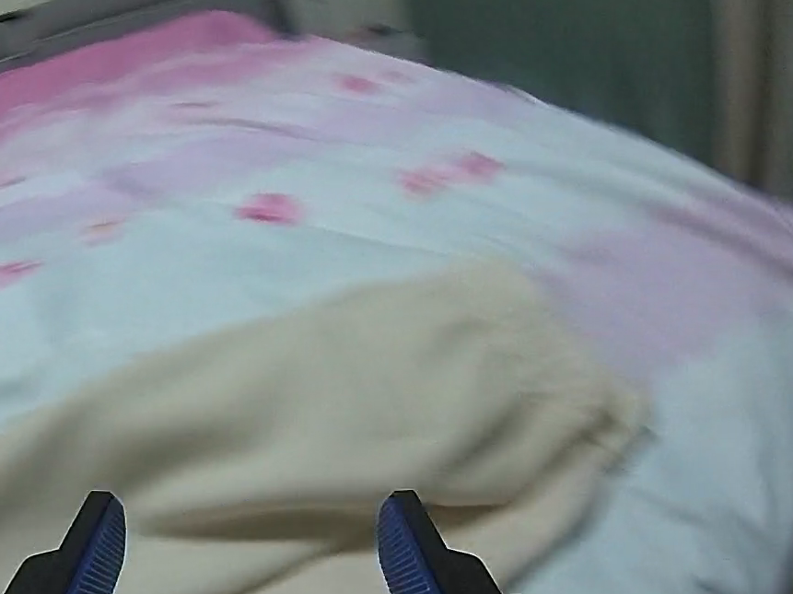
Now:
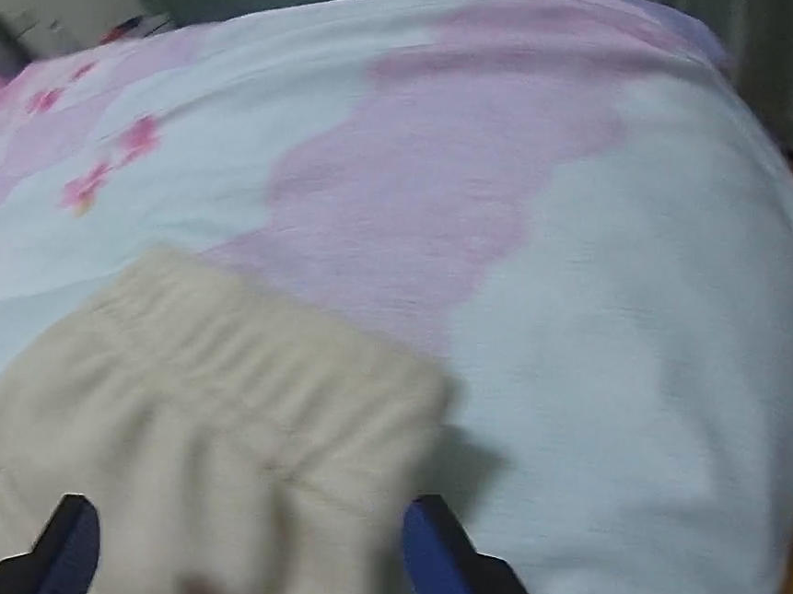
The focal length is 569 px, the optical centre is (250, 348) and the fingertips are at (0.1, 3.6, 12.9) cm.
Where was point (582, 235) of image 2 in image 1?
[739, 363]
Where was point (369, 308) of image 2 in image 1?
[616, 350]
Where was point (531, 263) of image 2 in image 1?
[708, 365]
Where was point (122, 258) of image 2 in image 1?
[450, 246]
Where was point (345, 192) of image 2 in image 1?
[616, 276]
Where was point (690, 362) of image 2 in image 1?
[771, 455]
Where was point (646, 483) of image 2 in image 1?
[732, 499]
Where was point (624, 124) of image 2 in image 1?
[784, 313]
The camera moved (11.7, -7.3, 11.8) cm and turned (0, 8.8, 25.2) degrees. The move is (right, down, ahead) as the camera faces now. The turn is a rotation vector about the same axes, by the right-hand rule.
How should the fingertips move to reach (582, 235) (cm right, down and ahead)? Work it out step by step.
Match in image 1: (739, 363)
Lens distortion: too large to triangulate
Depth ≈ 19.3 cm
Right of the camera ≈ 13.1 cm
Down from the camera ≈ -4.4 cm
From the fingertips = (right, down, depth) − fingertips = (13.1, -4.4, 19.3) − (0.1, 3.6, 12.9) = (13.0, -8.0, 6.4) cm
Is that point where the fingertips would close? no
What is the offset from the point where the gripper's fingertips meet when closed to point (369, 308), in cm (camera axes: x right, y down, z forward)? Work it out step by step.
Match in image 1: (616, 350)
Lens distortion: too large to triangulate
Depth ≈ 21.7 cm
Right of the camera = (x − centre x) × depth ÷ focal length = (369 − 250) × 21.7 ÷ 569 = 4.5 cm
Down from the camera = (y − centre y) × depth ÷ focal length = (308 − 348) × 21.7 ÷ 569 = -1.5 cm
From the fingertips = (right, down, depth) − fingertips = (4.5, -1.5, 21.7) − (0.1, 3.6, 12.9) = (4.4, -5.1, 8.8) cm
Is that point where the fingertips would close? no
